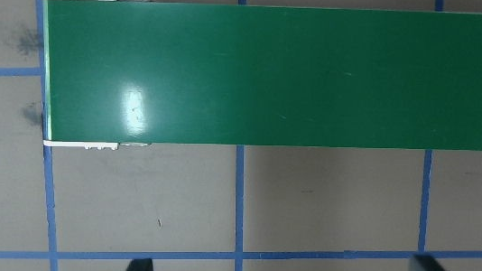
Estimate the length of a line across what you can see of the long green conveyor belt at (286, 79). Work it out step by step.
Physical span: about 14.7 cm
Edges: (286, 144), (288, 7)
Span in pixels = sqrt((288 - 286)^2 + (144 - 7)^2) = 137 px
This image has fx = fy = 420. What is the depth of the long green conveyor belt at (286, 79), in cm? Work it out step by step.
Distance = focal length * physical span / span in pixels = 420 * 14.7 / 137 = 45.1 cm
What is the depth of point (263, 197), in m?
0.536
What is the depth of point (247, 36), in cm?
44.2
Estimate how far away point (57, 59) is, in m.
0.440
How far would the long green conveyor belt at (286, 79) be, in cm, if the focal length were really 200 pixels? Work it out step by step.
Distance = focal length * physical span / span in pixels = 200 * 14.7 / 137 = 21.5 cm
